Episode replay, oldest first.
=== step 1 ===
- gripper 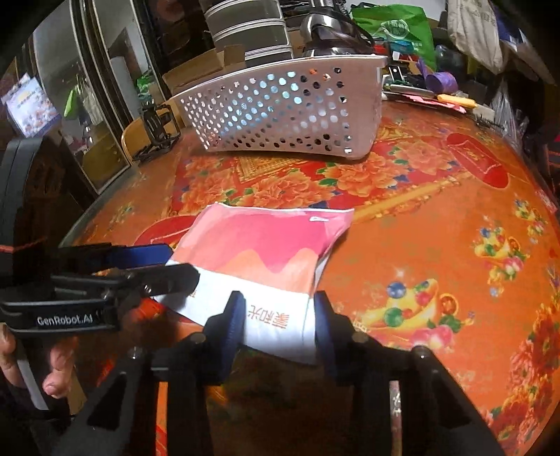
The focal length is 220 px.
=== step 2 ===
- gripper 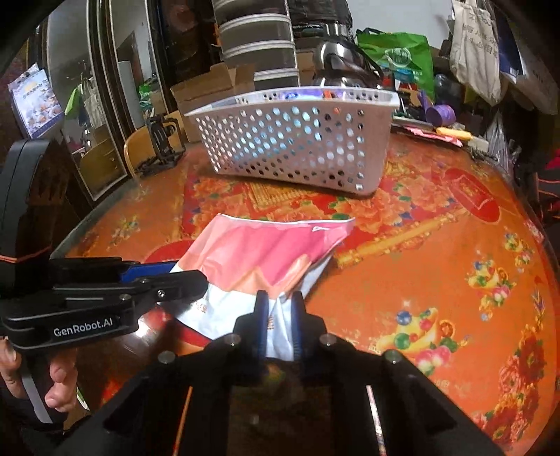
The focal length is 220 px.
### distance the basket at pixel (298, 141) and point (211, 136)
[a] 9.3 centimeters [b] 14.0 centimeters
[b]

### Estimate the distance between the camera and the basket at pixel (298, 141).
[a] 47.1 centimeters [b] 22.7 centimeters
[b]

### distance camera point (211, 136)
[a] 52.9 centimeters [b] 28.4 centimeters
[b]

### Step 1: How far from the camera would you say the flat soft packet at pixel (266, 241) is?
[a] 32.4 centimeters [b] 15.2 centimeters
[b]

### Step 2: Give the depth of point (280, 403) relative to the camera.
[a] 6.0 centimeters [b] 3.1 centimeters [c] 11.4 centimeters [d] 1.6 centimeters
[c]

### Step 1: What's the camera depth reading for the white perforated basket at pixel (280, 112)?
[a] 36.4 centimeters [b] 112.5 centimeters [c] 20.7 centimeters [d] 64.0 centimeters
[c]

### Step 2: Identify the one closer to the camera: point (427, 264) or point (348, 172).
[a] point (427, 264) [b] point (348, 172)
[a]

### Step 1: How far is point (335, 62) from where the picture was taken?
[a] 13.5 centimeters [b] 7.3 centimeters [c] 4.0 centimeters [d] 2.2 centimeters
[a]

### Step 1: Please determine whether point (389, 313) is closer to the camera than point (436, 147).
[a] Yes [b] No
[a]

